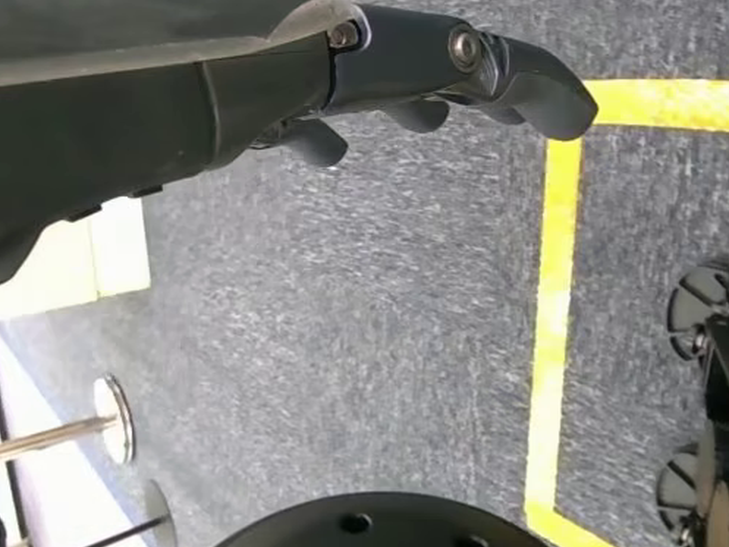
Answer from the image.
1. I want to know how far the surface at (253,226) is from the camera. (Unit: cm) Just the number.
131.2
2. camera distance: the surface at (194,286) less than the surface at (443,305)? Reply YES or NO.
NO
3. Which is farther from the spot the photo was taken from, the surface at (448,270) or the surface at (201,229)?
surface at (201,229)
4. What is the depth value of the surface at (580,445)? (Unit: cm) Just the number.
77.3
5. Estimate how far from the lens the surface at (690,289) is. (Unit: cm) Just the number.
61.3
